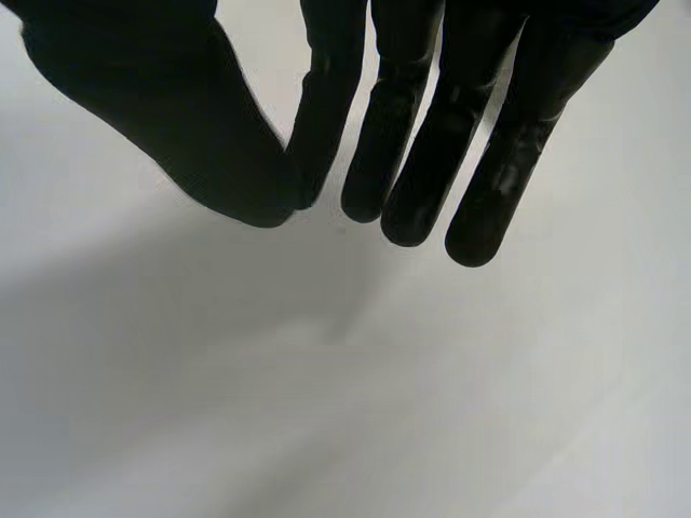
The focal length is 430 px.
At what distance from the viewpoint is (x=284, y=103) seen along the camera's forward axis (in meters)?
0.33
